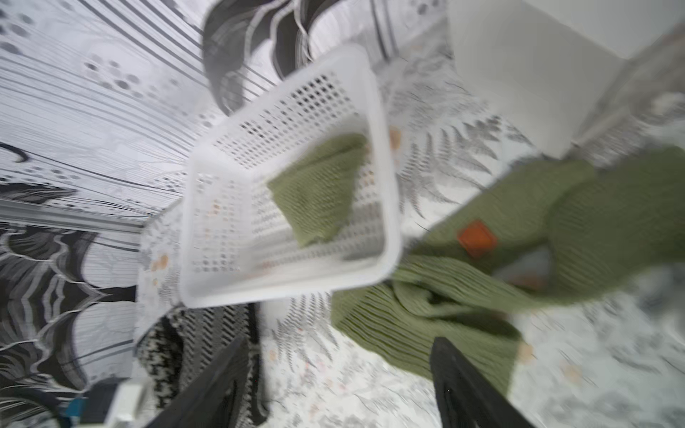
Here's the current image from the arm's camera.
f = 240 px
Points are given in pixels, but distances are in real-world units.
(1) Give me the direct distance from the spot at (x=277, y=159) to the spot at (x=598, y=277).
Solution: Approximately 44.7 cm.
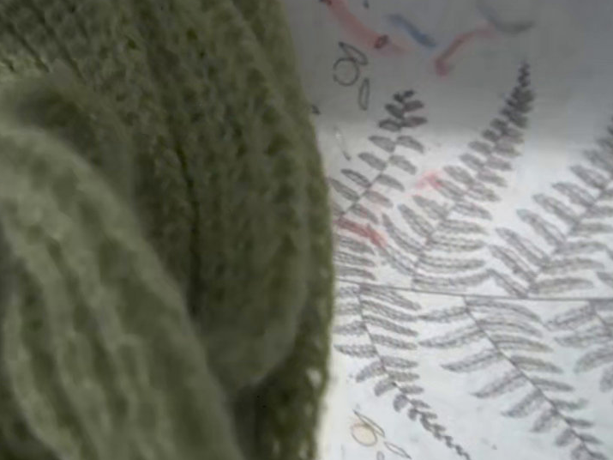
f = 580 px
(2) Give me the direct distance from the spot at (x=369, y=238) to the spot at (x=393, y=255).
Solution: Approximately 0.7 cm.
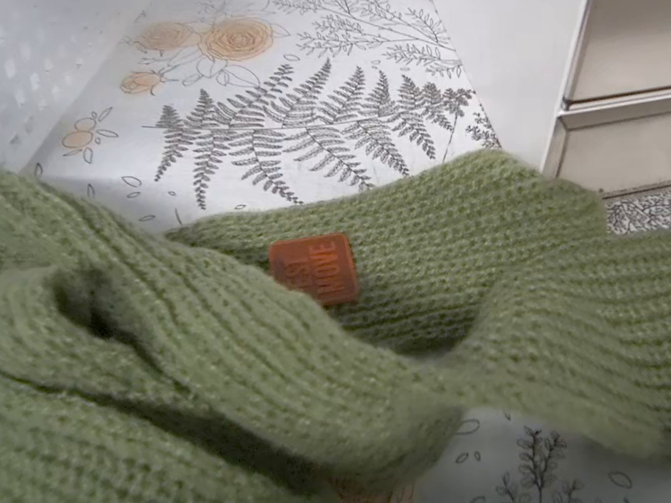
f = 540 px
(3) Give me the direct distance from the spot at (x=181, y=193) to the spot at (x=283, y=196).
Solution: Approximately 4.4 cm.
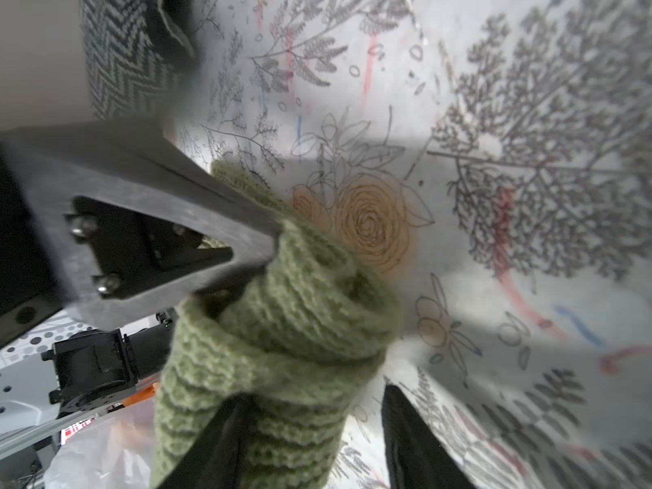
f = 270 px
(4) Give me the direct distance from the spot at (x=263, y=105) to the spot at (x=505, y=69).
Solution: Approximately 11.6 cm.
